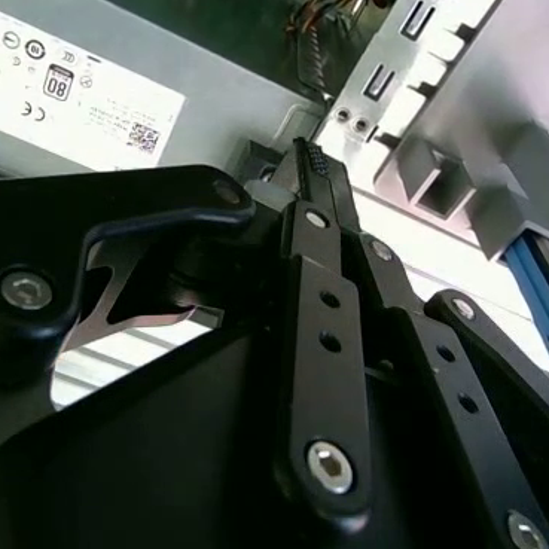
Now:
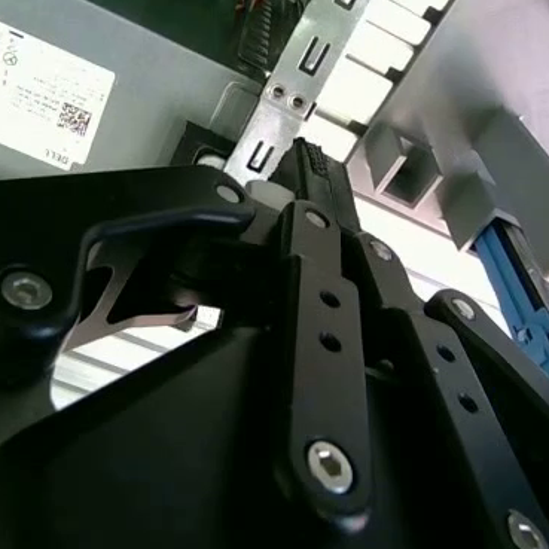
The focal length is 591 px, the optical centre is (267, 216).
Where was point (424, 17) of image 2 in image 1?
[458, 34]
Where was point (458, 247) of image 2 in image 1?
[488, 257]
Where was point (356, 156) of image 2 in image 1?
[388, 169]
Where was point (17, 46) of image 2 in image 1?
[93, 70]
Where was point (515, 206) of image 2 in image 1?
[546, 218]
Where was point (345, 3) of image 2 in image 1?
[411, 34]
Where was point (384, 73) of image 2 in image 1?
[417, 88]
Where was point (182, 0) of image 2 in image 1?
[239, 24]
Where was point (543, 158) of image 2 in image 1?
out of view
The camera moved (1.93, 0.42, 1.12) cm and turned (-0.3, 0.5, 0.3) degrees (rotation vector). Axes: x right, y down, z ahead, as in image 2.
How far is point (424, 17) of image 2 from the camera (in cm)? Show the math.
Same point in image 1: (458, 34)
Lens distortion: small
Without the rotation = (458, 34) rotated by (0.3, -0.5, -0.3) degrees = (452, 30)
Shift in x = 452 − 424 = 28 px
Pixels from centre = 452 − 267 = 185 px
Depth = (focal length × move right − pixels from centre × move ahead) / shift = (591 × 1.93 − 185 × 1.12) / 28 = (1140.63 − 207.2) / 28 = 933.43 / 28 = 33.3 cm
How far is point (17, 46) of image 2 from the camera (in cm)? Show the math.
Same point in image 1: (93, 70)
Lens distortion: small
Without the rotation = (93, 70) rotated by (0.3, -0.5, -0.3) degrees = (86, 67)
Shift in x = 86 − 17 = 69 px
Pixels from centre = 86 − 267 = -181 px
Depth = (focal length × move right − pixels from centre × move ahead) / shift = (591 × 1.93 − (-181) × 1.12) / 69 = (1140.63 − (-202.72)) / 69 = 1343.35 / 69 = 19.5 cm
